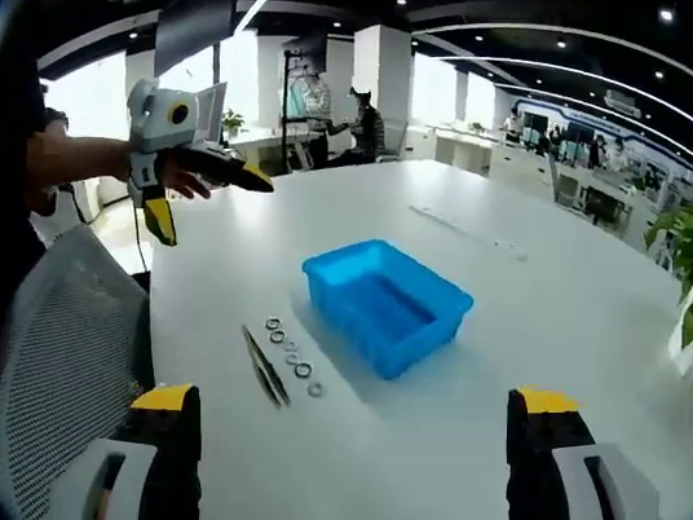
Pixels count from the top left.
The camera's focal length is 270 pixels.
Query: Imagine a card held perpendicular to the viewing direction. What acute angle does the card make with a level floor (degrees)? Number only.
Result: 59
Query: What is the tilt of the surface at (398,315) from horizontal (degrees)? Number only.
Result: 1
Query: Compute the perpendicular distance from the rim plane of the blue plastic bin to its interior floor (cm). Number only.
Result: 5.2
